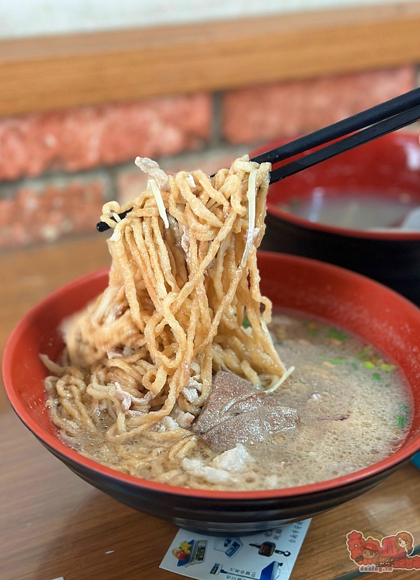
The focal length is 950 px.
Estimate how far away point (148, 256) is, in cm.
46.5
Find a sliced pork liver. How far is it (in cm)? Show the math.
Pixel: (241, 414)
Edge pixels: (199, 415), (296, 413)
Span in the image = sqrt((296 - 199)^2 + (415 - 413)^2) = 97 px
Physical span: about 4.7 cm
Distance from the camera = focal length * physical span / span in the image = 950 * 4.7 / 97 = 46.0 cm
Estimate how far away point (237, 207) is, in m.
0.457
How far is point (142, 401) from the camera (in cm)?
46.5
